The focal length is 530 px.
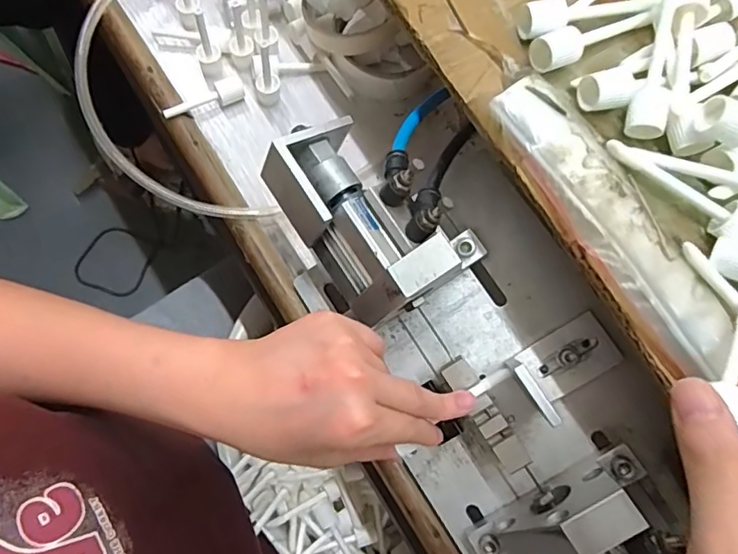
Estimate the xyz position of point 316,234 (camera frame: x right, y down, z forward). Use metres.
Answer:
(-0.033, -0.026, 0.330)

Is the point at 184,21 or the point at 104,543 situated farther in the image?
the point at 184,21

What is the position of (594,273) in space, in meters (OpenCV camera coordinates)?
(0.109, -0.002, 0.268)

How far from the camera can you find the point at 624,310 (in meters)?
0.264

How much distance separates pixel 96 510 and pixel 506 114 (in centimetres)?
27.3

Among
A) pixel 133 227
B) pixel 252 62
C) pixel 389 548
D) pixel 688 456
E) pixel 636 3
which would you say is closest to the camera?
pixel 688 456

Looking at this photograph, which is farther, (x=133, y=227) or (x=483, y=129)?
(x=133, y=227)

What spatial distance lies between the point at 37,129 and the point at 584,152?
1279mm

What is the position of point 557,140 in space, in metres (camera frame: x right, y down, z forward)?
(0.094, -0.068, 0.274)

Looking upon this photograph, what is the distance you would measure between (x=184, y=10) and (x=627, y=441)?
0.446m

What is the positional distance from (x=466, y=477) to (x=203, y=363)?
18.7cm

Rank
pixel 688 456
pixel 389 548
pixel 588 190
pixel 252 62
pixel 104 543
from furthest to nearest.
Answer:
pixel 389 548 > pixel 252 62 > pixel 588 190 > pixel 104 543 > pixel 688 456

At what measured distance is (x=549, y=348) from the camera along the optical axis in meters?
0.341

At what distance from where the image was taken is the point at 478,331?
1.161 ft

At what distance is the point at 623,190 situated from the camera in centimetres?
26.7

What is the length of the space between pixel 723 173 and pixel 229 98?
330mm

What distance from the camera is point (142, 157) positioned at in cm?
105.5

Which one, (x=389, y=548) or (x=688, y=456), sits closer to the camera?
(x=688, y=456)

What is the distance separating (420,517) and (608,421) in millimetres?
134

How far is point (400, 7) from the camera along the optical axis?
1.001ft

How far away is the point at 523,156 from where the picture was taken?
0.907ft

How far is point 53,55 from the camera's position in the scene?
43.03 inches

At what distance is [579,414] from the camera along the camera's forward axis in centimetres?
34.0
